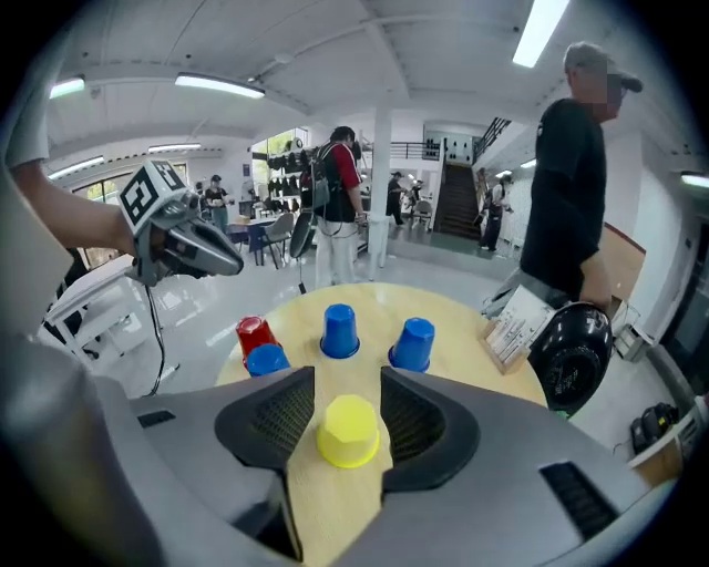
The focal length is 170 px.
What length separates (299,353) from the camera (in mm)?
281

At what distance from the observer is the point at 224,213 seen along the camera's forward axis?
8.786ft

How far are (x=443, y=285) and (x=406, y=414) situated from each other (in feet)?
7.720

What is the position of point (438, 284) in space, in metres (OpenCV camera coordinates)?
(1.162, -0.028, 2.130)

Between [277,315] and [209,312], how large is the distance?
168.4 centimetres

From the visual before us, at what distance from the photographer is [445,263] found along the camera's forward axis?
8.814ft

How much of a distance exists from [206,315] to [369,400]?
6.300 feet

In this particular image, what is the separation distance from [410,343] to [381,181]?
2908 millimetres

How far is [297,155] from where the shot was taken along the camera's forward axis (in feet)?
7.759

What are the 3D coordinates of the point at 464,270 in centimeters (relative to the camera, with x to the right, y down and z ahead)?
(194.3, -26.6, 258.4)

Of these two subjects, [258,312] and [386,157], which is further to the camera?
[386,157]

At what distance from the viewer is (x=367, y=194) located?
265.4 centimetres

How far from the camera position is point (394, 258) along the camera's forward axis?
2.898 metres

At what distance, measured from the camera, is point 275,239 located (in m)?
2.203

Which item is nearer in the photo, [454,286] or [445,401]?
[445,401]

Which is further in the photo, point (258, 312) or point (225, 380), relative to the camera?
point (258, 312)

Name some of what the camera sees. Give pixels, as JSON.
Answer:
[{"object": "yellow cup", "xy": [349, 433]}]

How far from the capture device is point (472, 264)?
249.2cm
